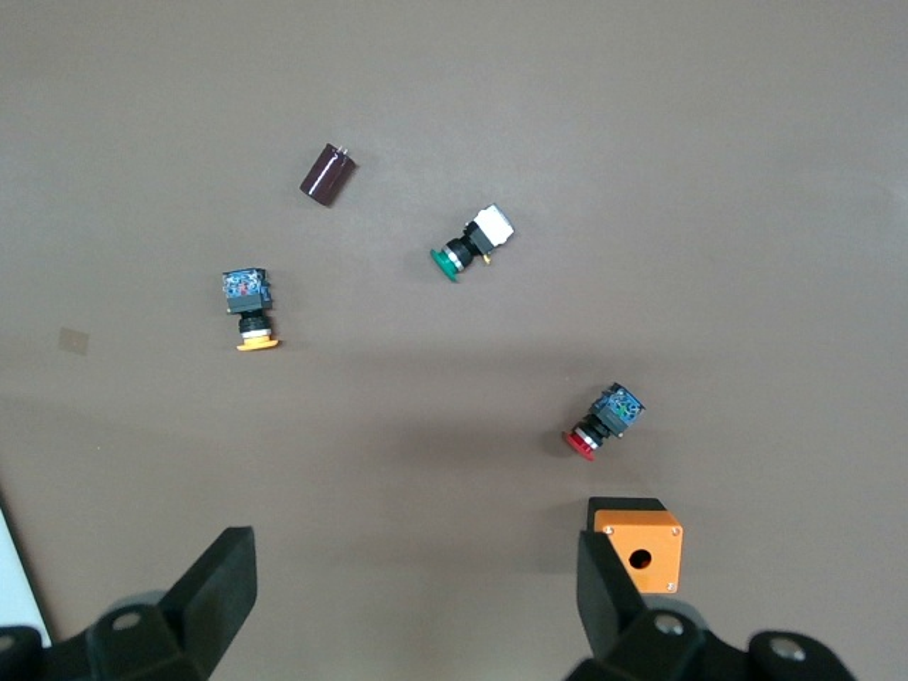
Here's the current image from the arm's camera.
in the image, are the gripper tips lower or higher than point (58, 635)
higher
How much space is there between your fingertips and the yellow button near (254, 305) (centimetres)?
41.8
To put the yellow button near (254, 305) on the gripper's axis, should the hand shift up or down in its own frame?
up
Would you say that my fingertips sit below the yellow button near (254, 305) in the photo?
yes
